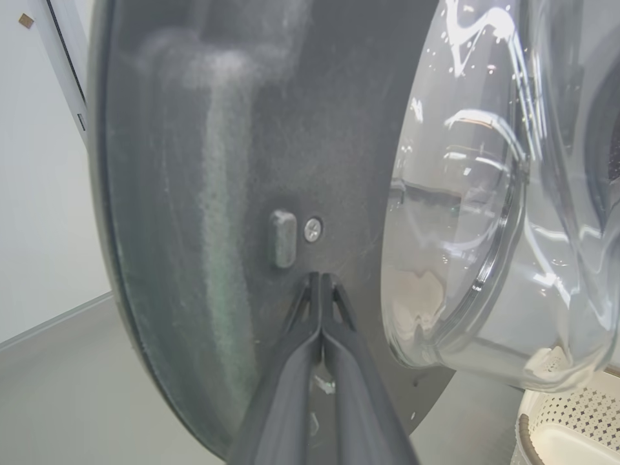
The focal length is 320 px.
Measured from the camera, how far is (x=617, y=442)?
43.1 cm

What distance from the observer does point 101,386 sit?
61.3 centimetres

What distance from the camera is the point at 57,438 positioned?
0.526 meters

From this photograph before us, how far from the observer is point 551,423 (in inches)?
18.31

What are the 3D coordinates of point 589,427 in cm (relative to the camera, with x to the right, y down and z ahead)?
(43.0, 29.9, 44.3)

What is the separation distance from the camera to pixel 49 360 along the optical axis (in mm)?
677

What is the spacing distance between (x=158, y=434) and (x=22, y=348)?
458 millimetres

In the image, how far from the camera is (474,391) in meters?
0.530

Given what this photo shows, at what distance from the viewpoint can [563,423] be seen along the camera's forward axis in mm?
457

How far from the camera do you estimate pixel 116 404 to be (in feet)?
1.885

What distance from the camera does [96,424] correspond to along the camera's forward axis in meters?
0.543

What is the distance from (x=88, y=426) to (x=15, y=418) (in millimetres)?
162

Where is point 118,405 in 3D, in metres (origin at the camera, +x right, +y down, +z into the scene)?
(-0.359, 0.326, 0.572)

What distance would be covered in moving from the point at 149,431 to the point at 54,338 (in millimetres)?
389

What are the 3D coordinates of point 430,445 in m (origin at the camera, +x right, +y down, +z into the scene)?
(0.187, 0.331, 0.463)

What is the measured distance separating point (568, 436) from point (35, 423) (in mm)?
919
